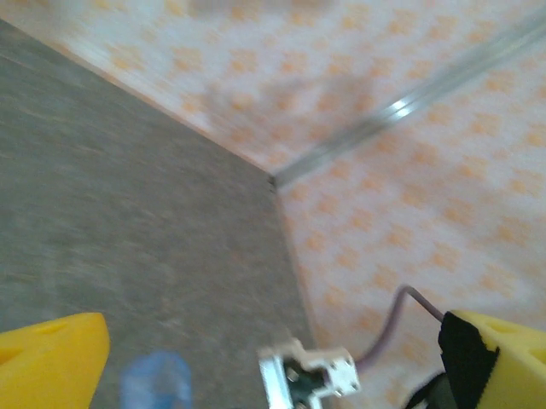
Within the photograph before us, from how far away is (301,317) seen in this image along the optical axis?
26.31 inches

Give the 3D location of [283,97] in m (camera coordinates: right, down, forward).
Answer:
(0.030, -0.217, 0.674)

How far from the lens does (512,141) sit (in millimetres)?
631

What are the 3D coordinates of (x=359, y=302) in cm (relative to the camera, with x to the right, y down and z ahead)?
(19.5, 21.0, 72.0)

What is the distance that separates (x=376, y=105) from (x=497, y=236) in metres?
0.37

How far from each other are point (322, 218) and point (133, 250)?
0.51 metres

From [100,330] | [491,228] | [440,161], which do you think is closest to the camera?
[100,330]

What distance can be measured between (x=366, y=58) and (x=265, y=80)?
19.7 centimetres

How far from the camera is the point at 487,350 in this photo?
75mm

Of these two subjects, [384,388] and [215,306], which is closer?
[215,306]

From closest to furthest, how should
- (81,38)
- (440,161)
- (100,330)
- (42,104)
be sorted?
(100,330)
(42,104)
(81,38)
(440,161)

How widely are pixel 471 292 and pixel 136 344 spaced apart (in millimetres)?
571

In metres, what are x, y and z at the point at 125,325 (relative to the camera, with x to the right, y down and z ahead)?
(-0.154, 0.129, 0.359)

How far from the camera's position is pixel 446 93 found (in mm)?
724

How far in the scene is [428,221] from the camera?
0.68 metres

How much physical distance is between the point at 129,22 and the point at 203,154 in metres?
0.25

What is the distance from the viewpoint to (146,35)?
1.623 feet

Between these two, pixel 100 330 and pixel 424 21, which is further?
pixel 424 21

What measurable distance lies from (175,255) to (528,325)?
583 millimetres

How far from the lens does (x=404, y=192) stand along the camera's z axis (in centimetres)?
72.6

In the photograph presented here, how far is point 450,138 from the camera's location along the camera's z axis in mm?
698

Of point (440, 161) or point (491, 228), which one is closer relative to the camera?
point (491, 228)

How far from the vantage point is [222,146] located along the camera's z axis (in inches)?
28.56
